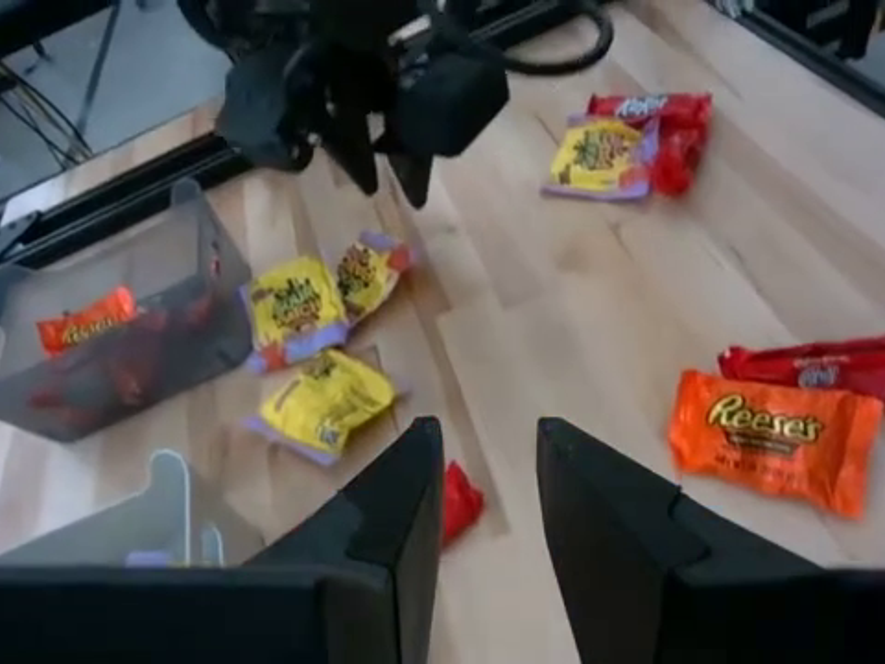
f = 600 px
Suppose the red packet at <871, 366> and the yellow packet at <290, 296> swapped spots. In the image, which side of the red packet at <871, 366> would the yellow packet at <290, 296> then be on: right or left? Right
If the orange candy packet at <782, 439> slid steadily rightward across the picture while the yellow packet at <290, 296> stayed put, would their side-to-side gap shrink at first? No
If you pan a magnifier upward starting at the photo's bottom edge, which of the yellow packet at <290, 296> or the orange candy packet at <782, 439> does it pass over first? The orange candy packet
